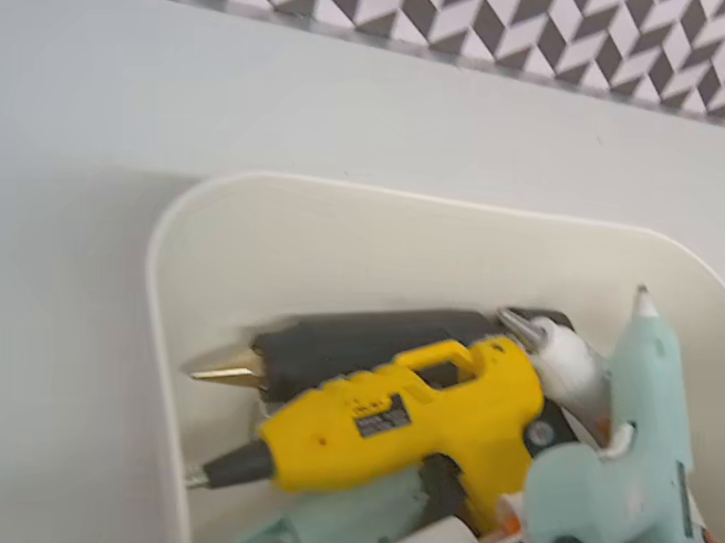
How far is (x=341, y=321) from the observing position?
0.312 meters

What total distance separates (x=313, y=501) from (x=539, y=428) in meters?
0.090

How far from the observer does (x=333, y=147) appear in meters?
0.427

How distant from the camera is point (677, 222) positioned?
516 mm

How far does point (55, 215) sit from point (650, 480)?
0.263m

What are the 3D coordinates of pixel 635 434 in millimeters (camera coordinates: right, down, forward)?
(104, 57, 265)

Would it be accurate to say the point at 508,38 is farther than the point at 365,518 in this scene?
Yes

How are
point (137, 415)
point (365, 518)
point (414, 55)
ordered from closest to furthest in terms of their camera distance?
point (365, 518), point (137, 415), point (414, 55)

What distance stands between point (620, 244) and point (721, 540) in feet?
0.459

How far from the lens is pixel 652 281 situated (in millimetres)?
345

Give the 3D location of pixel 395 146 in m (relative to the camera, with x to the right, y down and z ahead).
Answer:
(0.023, -0.061, 0.448)

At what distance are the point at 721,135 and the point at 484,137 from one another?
0.244 meters

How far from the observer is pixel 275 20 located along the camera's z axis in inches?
19.69

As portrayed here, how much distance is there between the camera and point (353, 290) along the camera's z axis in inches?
12.37

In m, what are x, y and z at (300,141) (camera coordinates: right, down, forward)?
(-0.028, -0.059, 0.422)

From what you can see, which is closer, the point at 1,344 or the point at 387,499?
the point at 387,499

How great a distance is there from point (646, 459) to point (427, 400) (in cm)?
8.4

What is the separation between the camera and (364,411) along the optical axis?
0.841 feet

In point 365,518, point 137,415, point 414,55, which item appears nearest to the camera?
point 365,518

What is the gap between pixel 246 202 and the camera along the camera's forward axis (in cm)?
27.0

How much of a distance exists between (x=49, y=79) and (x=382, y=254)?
0.190m

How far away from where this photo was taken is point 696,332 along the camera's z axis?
1.131ft

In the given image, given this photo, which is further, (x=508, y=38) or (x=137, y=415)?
(x=508, y=38)
